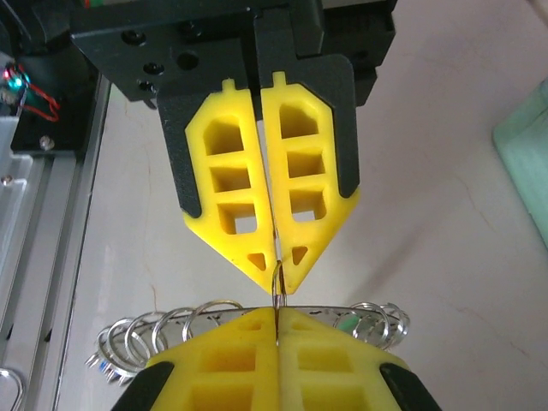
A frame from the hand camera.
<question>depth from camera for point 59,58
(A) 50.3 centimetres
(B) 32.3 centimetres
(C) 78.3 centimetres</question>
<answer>B</answer>
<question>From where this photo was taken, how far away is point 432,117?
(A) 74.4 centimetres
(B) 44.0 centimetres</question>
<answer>B</answer>
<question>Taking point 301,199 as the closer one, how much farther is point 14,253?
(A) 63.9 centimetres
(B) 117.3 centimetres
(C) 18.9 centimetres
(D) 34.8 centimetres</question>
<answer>C</answer>
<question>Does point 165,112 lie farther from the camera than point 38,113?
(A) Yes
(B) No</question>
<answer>B</answer>
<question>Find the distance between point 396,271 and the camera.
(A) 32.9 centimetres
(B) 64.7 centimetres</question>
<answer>A</answer>
